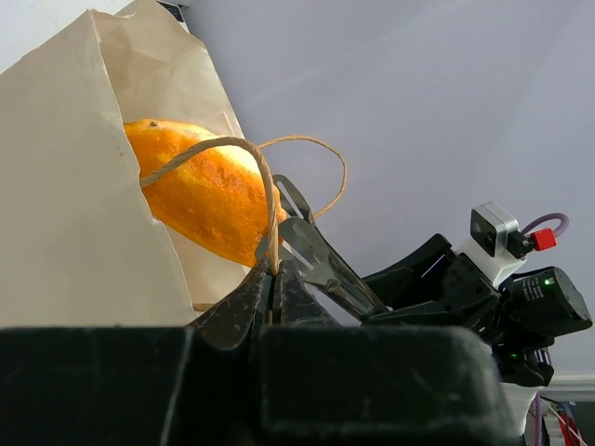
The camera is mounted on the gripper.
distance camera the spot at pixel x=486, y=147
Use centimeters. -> Roughly 68.0 cm from the viewpoint.
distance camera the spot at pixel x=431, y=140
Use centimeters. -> Roughly 71.4 cm from the viewpoint.
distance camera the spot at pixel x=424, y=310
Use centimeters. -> Roughly 34.5 cm from the viewpoint.
